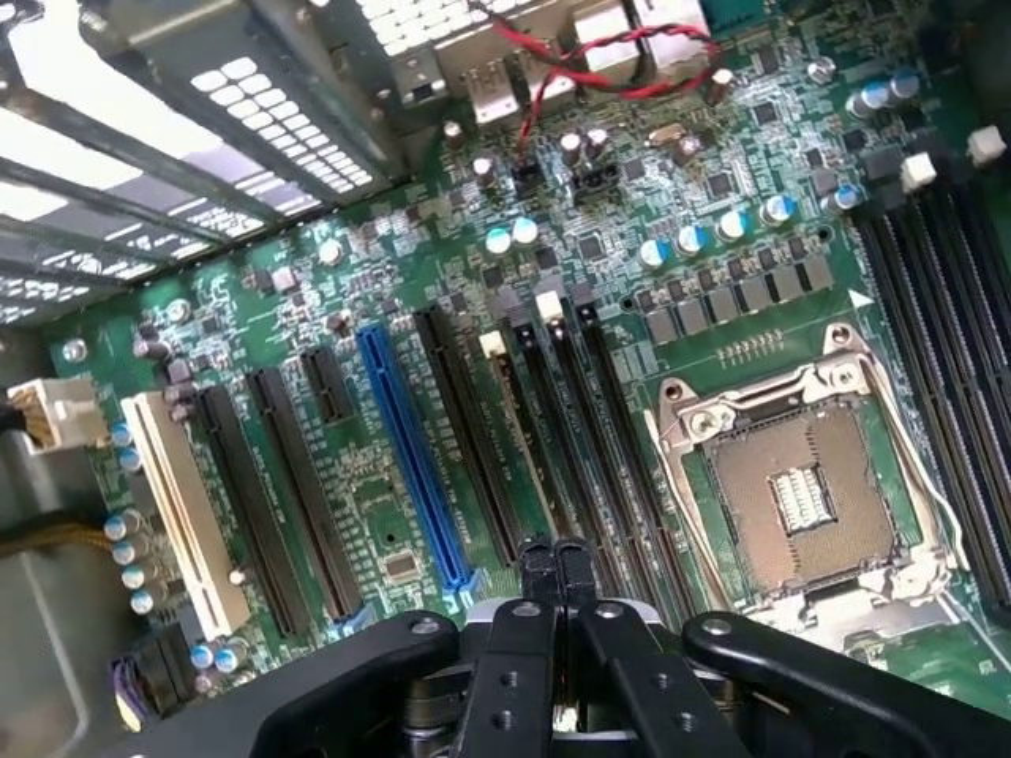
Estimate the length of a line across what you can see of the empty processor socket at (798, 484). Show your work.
Real size ≈ 8.6 cm
Edge pixels: (762, 378), (849, 632)
Size in the image = √((849 − 762)² + (632 − 378)²) = 268 px
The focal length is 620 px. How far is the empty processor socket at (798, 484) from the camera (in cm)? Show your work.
Depth = focal length × real size ÷ size in the image = 620 × 8.6 ÷ 268 = 19.9 cm
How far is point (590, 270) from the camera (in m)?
0.206
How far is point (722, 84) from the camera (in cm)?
18.9
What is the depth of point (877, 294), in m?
0.199
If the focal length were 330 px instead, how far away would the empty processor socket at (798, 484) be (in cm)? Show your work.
Depth = focal length × real size ÷ size in the image = 330 × 8.6 ÷ 268 = 10.6 cm
